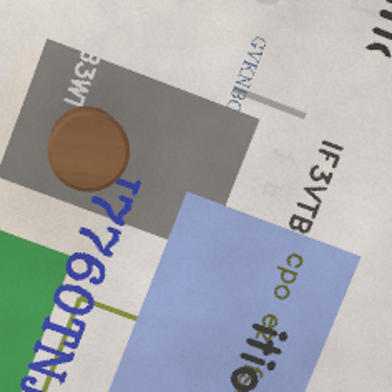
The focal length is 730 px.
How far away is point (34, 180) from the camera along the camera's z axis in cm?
22.5

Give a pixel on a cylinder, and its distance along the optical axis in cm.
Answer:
(89, 148), 19.7 cm

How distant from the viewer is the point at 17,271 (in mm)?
229

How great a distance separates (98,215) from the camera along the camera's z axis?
23.1 cm

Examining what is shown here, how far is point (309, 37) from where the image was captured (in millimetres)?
233

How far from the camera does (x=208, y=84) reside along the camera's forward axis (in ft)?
0.754
